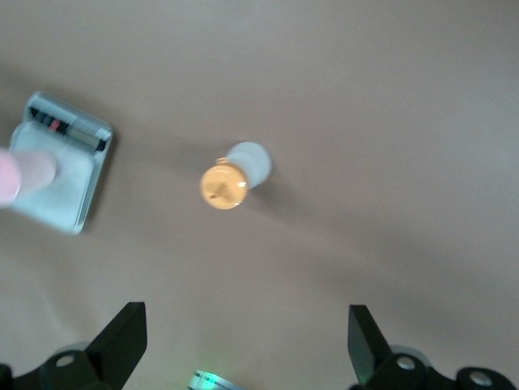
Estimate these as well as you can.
Given the gripper's current pointing direction, how far ahead of the fingertips is the small translucent whitish squeeze bottle located at <246, 166>, in meters? 0.283 metres.
Should the end effector go left or right so it's aligned with the small translucent whitish squeeze bottle located at <246, 166>? Left.
For the tool to point directly at the small translucent whitish squeeze bottle located at <246, 166>, does it move up or down in the camera picture? Up.
